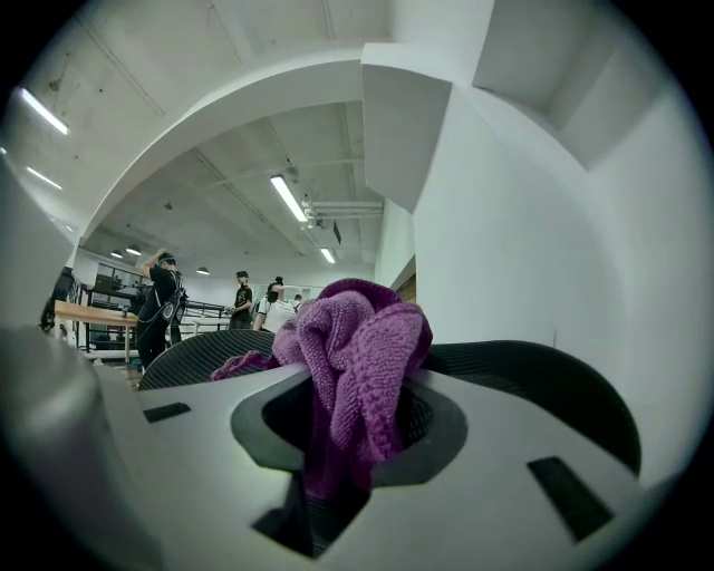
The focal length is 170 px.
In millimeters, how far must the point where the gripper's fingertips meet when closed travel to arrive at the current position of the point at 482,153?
289

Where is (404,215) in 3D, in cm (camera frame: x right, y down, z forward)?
(30.7, -40.8, 100.3)

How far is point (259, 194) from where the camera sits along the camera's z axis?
9.355 ft

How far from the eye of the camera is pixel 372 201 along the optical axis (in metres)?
2.79

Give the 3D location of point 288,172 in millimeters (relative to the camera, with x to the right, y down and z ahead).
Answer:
(-900, -1450, 1945)

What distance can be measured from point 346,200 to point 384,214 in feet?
3.00

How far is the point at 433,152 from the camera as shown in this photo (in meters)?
0.31

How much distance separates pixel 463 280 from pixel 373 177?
1.583ft

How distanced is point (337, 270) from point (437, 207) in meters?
4.90

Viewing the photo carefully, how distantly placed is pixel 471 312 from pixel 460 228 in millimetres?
140

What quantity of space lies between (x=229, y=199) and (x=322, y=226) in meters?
2.12

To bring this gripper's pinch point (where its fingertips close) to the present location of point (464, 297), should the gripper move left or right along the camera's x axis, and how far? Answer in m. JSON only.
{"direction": "right", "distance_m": 0.180}

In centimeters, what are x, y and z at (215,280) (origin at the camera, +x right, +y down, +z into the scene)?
(-445.3, 0.1, 447.6)

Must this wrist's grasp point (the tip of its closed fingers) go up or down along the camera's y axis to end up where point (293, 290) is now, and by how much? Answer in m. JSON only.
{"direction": "down", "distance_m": 0.254}

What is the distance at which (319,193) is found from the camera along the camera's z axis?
2.85 metres

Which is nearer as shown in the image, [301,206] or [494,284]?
[494,284]

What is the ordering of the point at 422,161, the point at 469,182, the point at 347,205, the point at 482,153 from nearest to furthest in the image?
the point at 482,153 < the point at 469,182 < the point at 422,161 < the point at 347,205

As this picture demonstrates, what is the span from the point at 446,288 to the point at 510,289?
0.16 m

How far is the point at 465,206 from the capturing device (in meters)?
0.23

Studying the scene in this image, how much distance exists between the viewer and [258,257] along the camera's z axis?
488.9 cm

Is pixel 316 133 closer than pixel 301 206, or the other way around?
pixel 316 133

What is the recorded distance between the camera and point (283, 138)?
1.73 m

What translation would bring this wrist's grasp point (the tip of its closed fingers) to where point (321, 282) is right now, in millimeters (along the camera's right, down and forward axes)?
(-1027, 15, 4977)

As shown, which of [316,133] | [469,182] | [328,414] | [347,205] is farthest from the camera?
[347,205]

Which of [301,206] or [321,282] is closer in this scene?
[301,206]

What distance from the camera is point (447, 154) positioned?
25.5 centimetres

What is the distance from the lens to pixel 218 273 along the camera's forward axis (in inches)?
178.42
